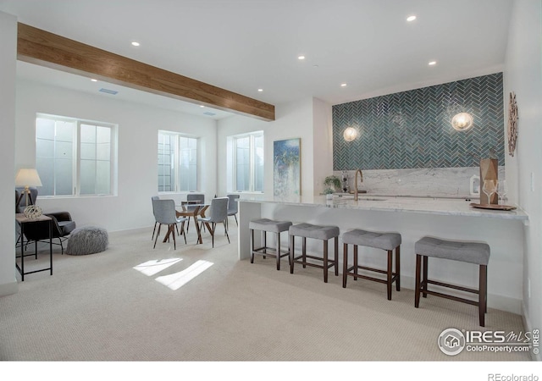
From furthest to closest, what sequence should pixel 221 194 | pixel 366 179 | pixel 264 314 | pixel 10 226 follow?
pixel 221 194
pixel 366 179
pixel 10 226
pixel 264 314

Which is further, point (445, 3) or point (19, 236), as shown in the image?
point (19, 236)

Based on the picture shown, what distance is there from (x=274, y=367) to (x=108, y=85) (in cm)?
562

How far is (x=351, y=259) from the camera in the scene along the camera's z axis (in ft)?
11.4

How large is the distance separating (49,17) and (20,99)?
9.49 ft

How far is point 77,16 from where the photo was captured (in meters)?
2.90

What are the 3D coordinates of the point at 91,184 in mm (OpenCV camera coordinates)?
(-3869, -137, 5988)

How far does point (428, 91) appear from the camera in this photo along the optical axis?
4.97m

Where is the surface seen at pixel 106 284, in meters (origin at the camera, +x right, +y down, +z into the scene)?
(-1.89, 1.08, 3.19)

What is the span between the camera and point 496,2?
8.89 ft

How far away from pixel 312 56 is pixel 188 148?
5.02 m

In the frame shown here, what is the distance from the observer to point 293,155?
19.7ft

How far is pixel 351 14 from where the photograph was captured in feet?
9.57

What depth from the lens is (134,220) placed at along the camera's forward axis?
6.49 m

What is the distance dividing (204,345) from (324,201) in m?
2.01

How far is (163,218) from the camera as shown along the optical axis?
16.5ft

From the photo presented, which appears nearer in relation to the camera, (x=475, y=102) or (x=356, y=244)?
(x=356, y=244)

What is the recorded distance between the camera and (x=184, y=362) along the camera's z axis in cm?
173

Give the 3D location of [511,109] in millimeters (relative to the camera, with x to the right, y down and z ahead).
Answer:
(2566, -864, 2977)

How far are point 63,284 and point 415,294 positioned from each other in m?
3.76

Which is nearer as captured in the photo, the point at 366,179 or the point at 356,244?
the point at 356,244

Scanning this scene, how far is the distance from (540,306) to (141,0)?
12.6ft

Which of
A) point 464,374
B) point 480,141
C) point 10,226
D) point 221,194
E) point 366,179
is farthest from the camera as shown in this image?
point 221,194
